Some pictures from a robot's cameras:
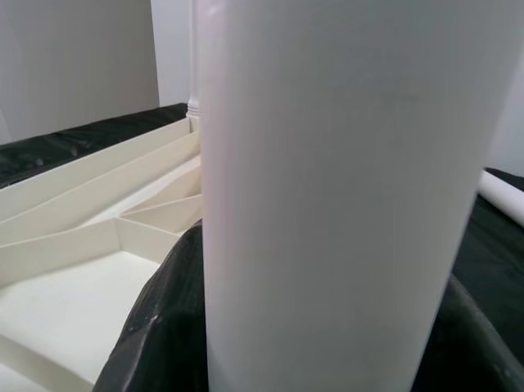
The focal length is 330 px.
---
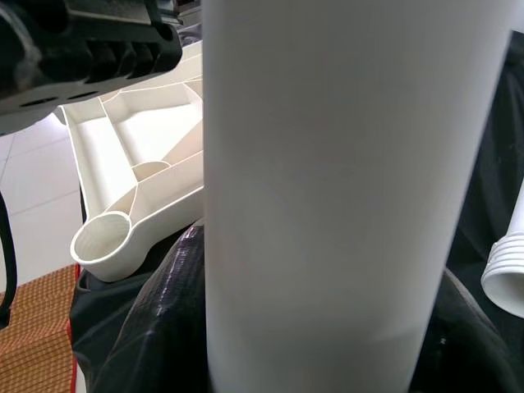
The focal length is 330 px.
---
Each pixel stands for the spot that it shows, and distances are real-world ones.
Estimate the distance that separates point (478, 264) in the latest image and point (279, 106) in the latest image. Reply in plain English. As the crow flies, point (478, 264) in the latest image to point (279, 106) in the latest image is 0.216 m.
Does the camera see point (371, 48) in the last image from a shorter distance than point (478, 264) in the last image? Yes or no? yes
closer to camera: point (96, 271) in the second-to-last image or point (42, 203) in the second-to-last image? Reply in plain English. Comparing how far point (96, 271) in the second-to-last image and point (42, 203) in the second-to-last image are from the camera, the nearer is point (96, 271) in the second-to-last image.
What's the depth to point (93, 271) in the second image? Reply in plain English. The depth of point (93, 271) in the second image is 0.257 m.
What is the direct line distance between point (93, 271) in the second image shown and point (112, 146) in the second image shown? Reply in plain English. The distance from point (93, 271) in the second image shown to point (112, 146) in the second image shown is 0.180 m.
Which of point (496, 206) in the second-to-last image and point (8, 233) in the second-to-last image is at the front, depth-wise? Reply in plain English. Of point (496, 206) in the second-to-last image and point (8, 233) in the second-to-last image, the shallower in depth is point (8, 233) in the second-to-last image.
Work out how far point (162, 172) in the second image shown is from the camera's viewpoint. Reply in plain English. The camera sees point (162, 172) in the second image shown at a depth of 0.289 m.
